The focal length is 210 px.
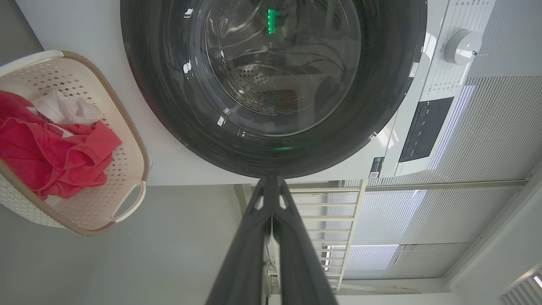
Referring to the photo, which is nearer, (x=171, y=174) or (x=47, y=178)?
(x=47, y=178)

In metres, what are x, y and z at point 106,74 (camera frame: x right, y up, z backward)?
(-0.334, 0.180, -0.397)

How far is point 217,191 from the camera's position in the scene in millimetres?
1343

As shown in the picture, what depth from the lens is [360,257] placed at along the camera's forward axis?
2.552 metres

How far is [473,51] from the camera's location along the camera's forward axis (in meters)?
0.354

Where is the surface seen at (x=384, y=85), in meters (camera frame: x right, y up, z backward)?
(0.195, 0.137, -0.354)

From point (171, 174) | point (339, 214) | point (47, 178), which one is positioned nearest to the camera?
point (47, 178)

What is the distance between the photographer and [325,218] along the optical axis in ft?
6.588

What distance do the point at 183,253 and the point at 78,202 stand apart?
58.7cm

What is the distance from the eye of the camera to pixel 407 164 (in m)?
0.511

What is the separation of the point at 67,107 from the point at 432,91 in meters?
0.722

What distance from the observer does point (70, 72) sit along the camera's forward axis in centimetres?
35.6

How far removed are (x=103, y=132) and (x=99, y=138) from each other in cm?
3.3

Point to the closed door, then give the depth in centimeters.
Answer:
[271, 84], 43.3 centimeters

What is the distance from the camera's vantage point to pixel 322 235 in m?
2.232

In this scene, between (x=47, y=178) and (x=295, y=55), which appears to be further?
(x=295, y=55)

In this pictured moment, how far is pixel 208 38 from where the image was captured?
0.382 metres

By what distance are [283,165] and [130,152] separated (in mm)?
370
